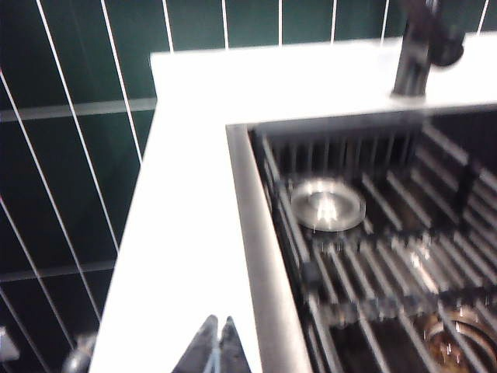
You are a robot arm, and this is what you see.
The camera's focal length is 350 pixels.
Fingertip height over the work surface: 0.08 meters
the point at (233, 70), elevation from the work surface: 0.03 meters
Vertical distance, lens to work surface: 0.17 meters
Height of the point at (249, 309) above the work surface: 0.00 meters
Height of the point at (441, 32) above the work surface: 0.10 meters
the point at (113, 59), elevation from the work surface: 0.06 meters
